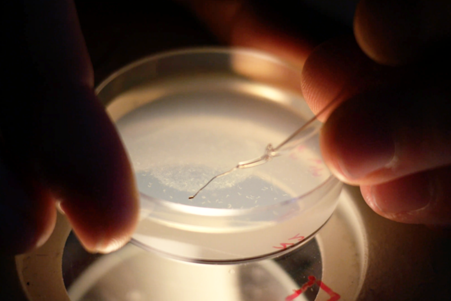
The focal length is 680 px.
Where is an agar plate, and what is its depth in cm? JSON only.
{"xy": [210, 140], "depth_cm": 18.0}
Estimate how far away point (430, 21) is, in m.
0.132
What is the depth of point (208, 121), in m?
0.189
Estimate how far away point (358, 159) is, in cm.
14.1
